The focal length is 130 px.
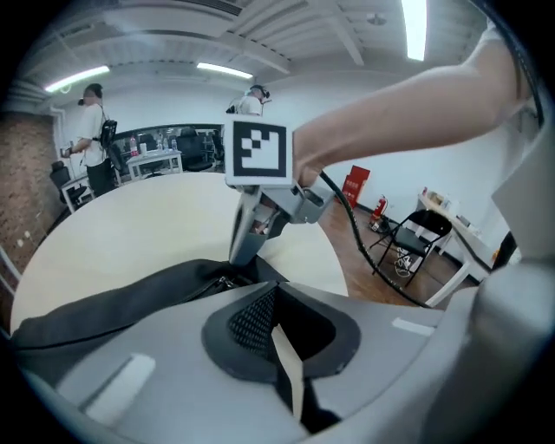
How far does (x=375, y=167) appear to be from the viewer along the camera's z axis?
2.04 m

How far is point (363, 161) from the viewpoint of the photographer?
84.31 inches

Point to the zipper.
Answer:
(226, 279)

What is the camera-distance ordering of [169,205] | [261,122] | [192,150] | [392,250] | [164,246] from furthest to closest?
[192,150]
[392,250]
[169,205]
[164,246]
[261,122]

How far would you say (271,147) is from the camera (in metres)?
0.12

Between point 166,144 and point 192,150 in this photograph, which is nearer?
point 166,144

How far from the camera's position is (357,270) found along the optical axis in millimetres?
1209

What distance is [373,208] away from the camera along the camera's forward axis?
2.35 metres

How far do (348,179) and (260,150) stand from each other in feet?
8.59

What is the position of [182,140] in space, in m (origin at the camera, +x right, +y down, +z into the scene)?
(-1.820, -1.514, 1.965)

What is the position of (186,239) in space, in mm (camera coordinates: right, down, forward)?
(-212, 48, 270)

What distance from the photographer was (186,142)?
2.04m

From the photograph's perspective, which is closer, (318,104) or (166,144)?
(166,144)

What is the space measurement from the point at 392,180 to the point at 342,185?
1022 mm

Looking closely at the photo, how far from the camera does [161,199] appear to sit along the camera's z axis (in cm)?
39.0

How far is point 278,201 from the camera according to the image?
155mm

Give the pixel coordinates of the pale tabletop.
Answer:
[130,226]

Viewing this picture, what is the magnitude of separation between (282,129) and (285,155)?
0.091ft

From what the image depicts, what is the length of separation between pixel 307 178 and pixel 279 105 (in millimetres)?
3929
